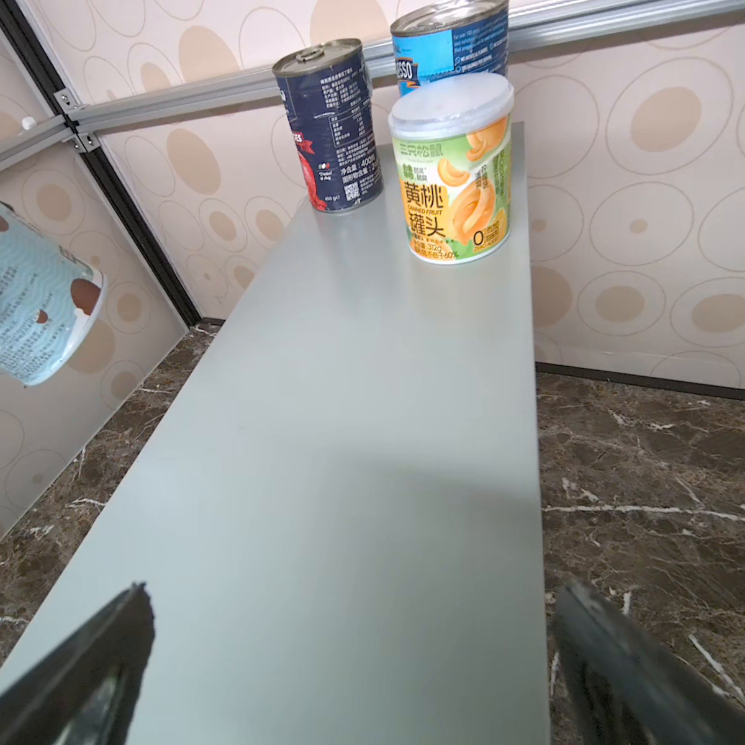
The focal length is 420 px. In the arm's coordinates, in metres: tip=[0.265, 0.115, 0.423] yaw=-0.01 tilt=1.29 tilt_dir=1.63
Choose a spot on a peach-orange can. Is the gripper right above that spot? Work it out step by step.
Peach-orange can: at (449, 122)
Going straight down, the gripper lands at: (395, 678)
Error right in the image ≈ 0.062 m
Error up in the image ≈ 0.221 m
Image right, in the arm's axes = (cos(yaw), sin(yaw)) = (cos(-0.01), sin(-0.01)) = (1.000, -0.010)
Image up, in the arm's axes = (-sin(yaw), cos(yaw)) = (0.010, 1.000)
Move = error right * image right + error up * image up = 0.062 * (1.000, -0.010) + 0.221 * (0.010, 1.000) = (0.064, 0.220) m
New position = tip + move = (0.265, 0.115) + (0.064, 0.220) = (0.329, 0.335) m
Distance to move = sqrt(0.064^2 + 0.220^2) = 0.229 m
Lined up (within 0.02 m)? 0.229 >= 0.02, so no
